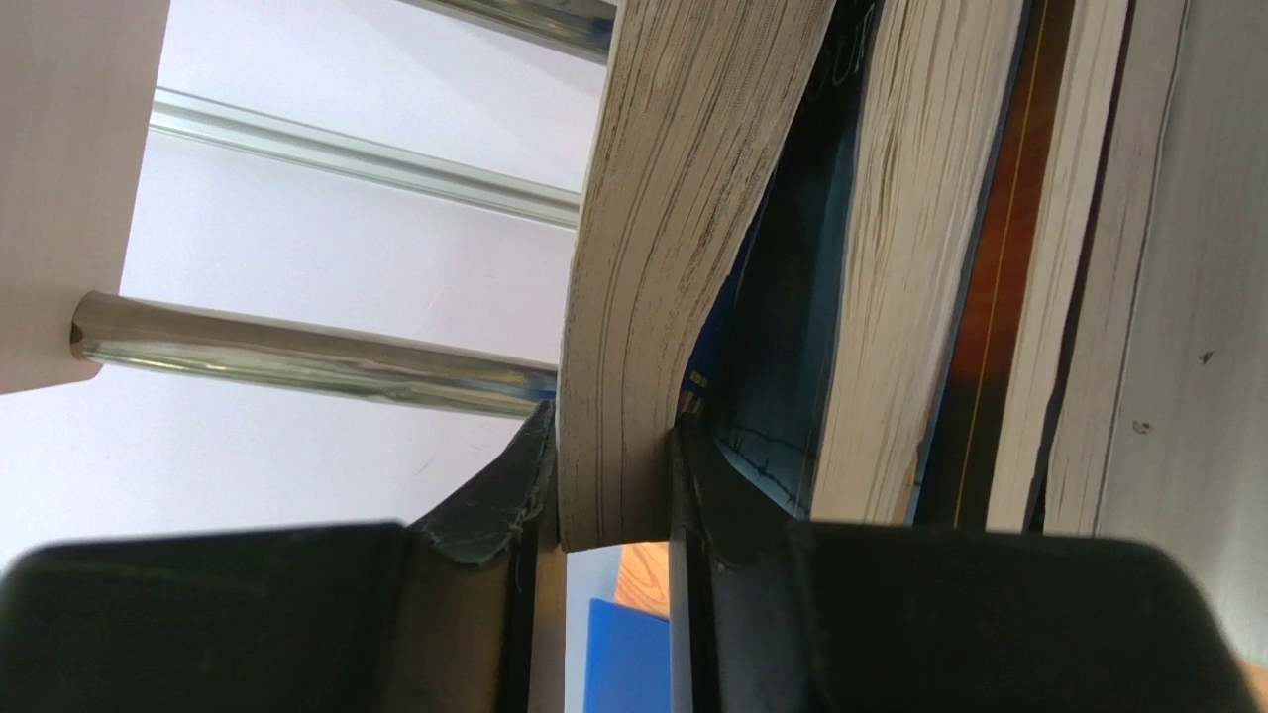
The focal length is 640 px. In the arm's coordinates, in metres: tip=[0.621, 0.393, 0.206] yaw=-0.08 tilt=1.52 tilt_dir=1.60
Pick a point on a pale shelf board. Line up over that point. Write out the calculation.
Pale shelf board: at (1191, 296)
Spot straight below the gripper: (977, 490)
Error right in the picture ≈ 0.067 m
Error up in the picture ≈ 0.023 m
Picture right, in the arm's axes = (cos(yaw), sin(yaw)) = (cos(-0.08), sin(-0.08)) = (0.997, -0.080)
Picture up, in the arm's axes = (-sin(yaw), cos(yaw)) = (0.080, 0.997)
Move = error right × picture right + error up × picture up = 0.067 × (0.997, -0.080) + 0.023 × (0.080, 0.997) = (0.069, 0.018) m
New position = tip + move = (0.621, 0.393) + (0.069, 0.018) = (0.690, 0.411) m
Distance to move = √(0.069² + 0.018²) = 0.071 m
Lined up before moving (within 0.02 m)? 0.071 ≥ 0.02, so no
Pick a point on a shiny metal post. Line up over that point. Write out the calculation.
Shiny metal post: at (298, 356)
Spot straight below the gripper: (977, 490)
Error right in the picture ≈ -0.107 m
Error up in the picture ≈ 0.061 m
Picture right, in the arm's axes = (cos(yaw), sin(yaw)) = (cos(-0.08), sin(-0.08)) = (0.997, -0.080)
Picture up, in the arm's axes = (-sin(yaw), cos(yaw)) = (0.080, 0.997)
Move = error right × picture right + error up × picture up = -0.107 × (0.997, -0.080) + 0.061 × (0.080, 0.997) = (-0.102, 0.069) m
New position = tip + move = (0.621, 0.393) + (-0.102, 0.069) = (0.519, 0.462) m
Distance to move = √((-0.102)² + 0.069²) = 0.123 m
Lined up before moving (within 0.02 m)? 0.123 ≥ 0.02, so no
